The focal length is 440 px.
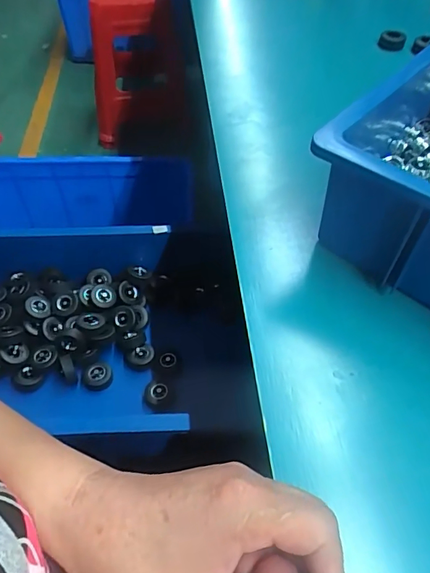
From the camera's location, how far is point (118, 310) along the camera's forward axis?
621mm

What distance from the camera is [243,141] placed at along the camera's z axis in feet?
1.734

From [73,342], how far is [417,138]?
466mm

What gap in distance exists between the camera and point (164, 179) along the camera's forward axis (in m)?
1.209

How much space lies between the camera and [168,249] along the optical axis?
0.650m

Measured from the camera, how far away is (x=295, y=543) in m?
0.191

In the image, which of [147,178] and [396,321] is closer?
[396,321]

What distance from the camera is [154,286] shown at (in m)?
0.673

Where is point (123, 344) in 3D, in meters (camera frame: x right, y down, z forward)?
(-0.124, 0.078, 0.603)

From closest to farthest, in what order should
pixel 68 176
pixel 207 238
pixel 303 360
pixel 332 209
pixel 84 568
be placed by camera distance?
pixel 84 568
pixel 303 360
pixel 332 209
pixel 207 238
pixel 68 176

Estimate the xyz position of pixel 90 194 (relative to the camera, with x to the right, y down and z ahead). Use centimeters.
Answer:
(-33.9, -25.2, 121.2)

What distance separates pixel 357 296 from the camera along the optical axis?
38.8cm

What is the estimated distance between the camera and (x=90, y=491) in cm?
20.8

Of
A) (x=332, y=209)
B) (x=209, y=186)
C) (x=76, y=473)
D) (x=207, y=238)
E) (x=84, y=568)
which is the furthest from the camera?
(x=209, y=186)

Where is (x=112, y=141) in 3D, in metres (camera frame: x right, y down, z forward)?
(-0.401, -0.567, 1.732)

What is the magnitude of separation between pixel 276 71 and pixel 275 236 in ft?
2.933

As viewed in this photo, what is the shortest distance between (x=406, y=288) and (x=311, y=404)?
141 millimetres

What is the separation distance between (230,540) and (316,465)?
0.119 m

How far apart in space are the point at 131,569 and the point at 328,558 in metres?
0.084

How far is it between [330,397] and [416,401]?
0.208 ft

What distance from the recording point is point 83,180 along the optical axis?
114.8 cm

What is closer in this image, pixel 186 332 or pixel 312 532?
pixel 312 532

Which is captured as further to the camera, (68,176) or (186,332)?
(68,176)
